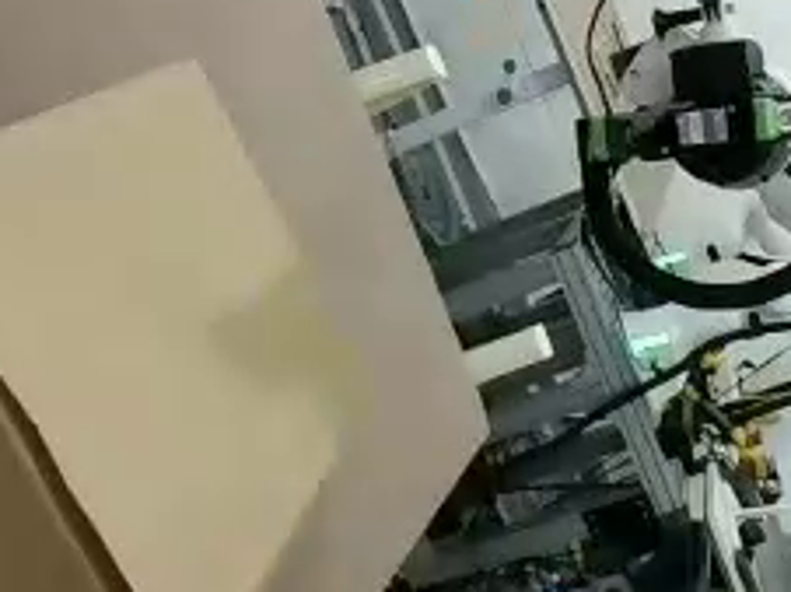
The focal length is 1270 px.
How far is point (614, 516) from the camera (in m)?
2.724
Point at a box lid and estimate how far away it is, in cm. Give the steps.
Pixel: (106, 243)
Edge pixels: (38, 116), (277, 555)
Size in pixels = √((277 − 38)² + (555 − 116)²) = 500 px
True size ≈ 18.8 cm
Depth = focal length × true size / size in pixels = 1270 × 18.8 / 500 = 47.8 cm
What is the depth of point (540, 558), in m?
2.739
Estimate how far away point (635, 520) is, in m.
2.705
